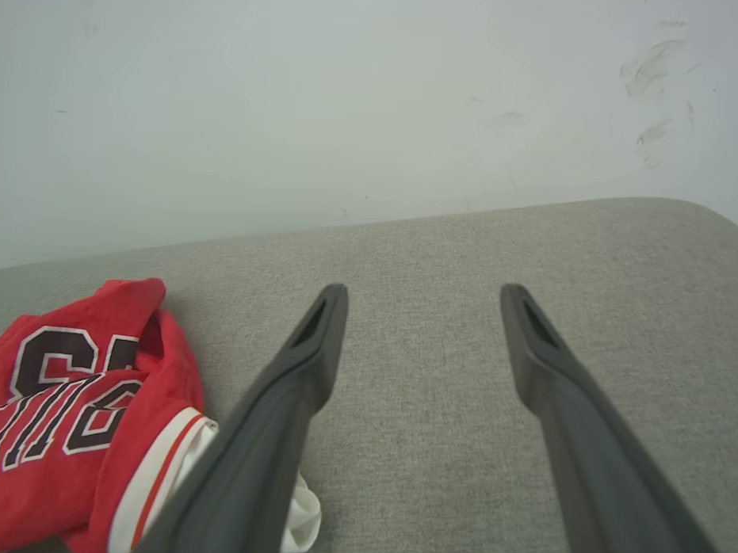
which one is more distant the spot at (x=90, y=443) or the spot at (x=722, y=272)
the spot at (x=722, y=272)
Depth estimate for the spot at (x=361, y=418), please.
24.4 cm
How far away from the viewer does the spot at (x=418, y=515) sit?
19.6 cm
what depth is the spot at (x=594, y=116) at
52.0 cm
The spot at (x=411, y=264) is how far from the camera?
37.1 cm
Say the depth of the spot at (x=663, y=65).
47.1 cm
